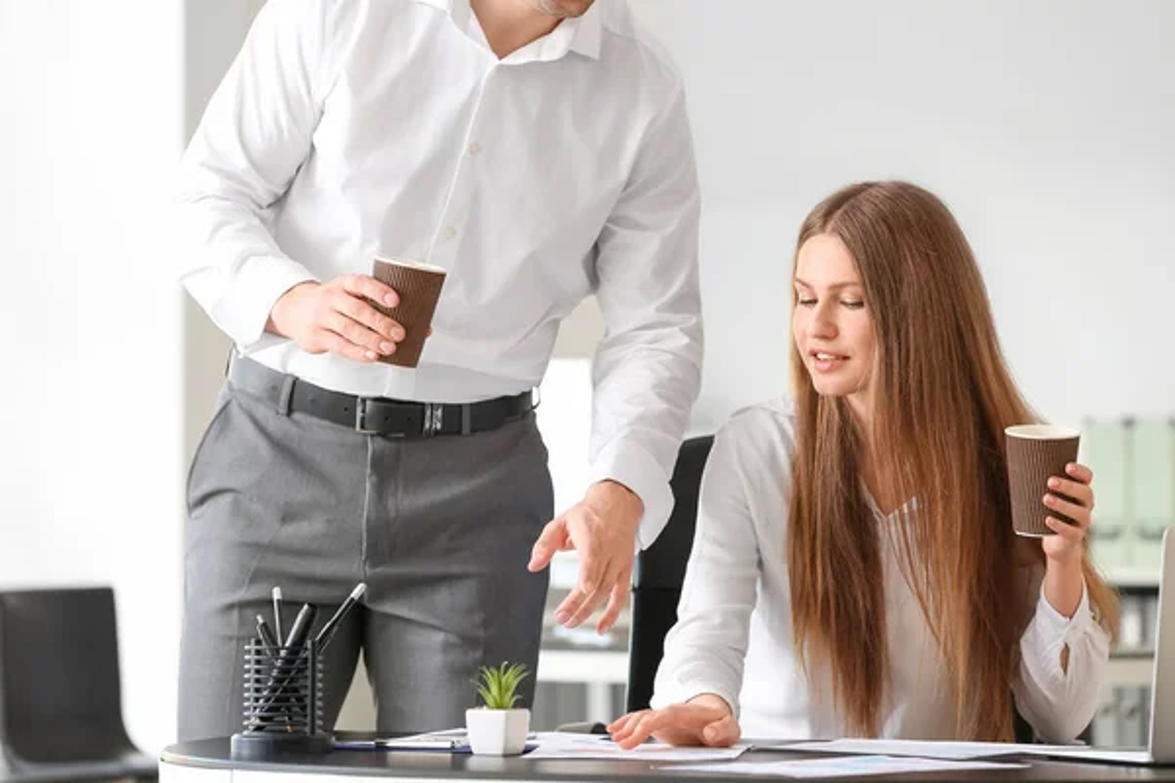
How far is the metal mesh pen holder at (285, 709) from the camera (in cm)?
324.4
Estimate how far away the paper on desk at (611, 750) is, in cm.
325.0
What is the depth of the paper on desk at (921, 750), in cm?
329.4
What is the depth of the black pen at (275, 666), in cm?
328.9
